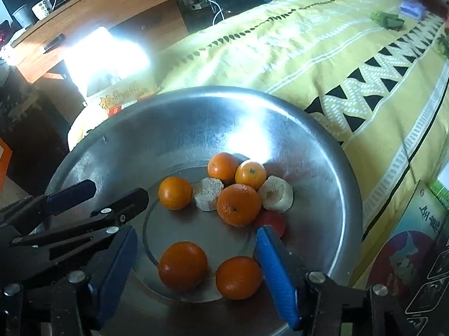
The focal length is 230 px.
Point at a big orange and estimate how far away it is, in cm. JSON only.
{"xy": [239, 203], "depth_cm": 20.9}
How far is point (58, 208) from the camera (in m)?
0.18
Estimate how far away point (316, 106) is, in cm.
29.0
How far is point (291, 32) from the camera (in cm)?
44.0
